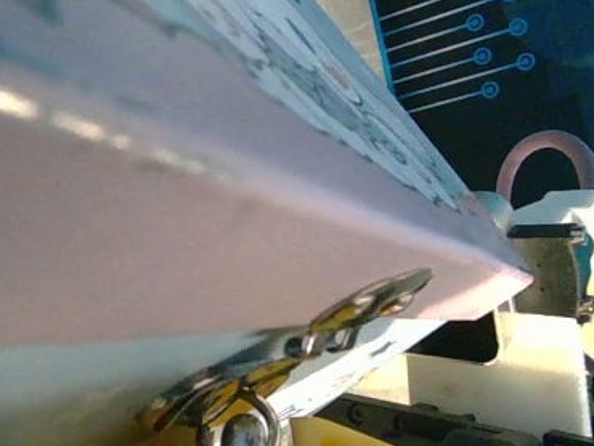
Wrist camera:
The hasp at <288, 344> has a depth from the camera of 79 millimeters.
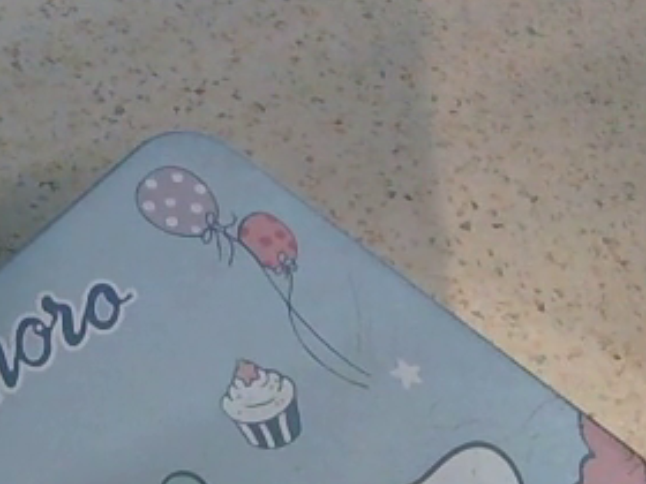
The spot at <301, 416> has a depth from the camera of 163 millimeters.
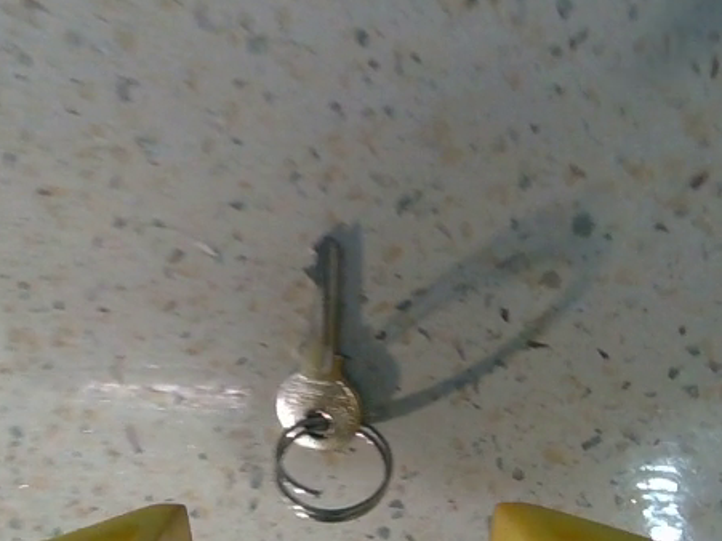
The spot at <519, 397> has a depth from the camera of 111 millimeters.
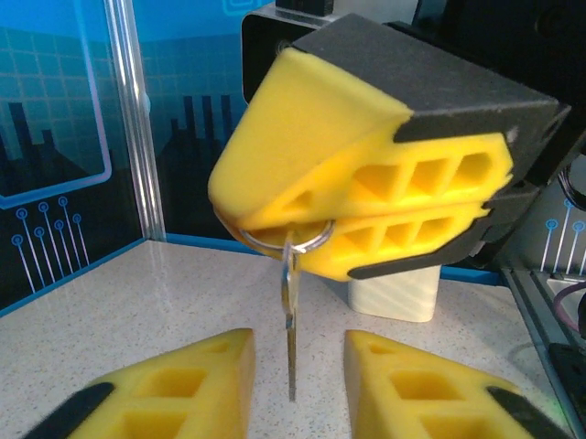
The spot at <371, 231> has a depth from the camera of 82 millimeters.
